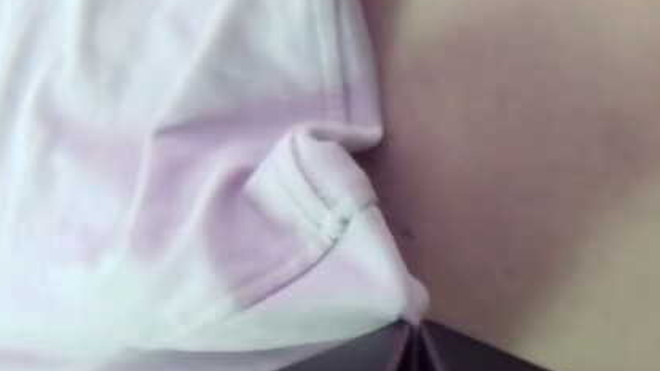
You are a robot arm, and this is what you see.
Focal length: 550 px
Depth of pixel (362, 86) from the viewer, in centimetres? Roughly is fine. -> 14 centimetres
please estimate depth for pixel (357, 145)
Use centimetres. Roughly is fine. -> 15 centimetres
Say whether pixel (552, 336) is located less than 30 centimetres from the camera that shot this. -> yep
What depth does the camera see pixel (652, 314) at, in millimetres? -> 126 millimetres
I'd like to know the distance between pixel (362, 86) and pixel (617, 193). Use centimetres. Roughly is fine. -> 7 centimetres
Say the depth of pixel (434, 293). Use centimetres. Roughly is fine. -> 15 centimetres
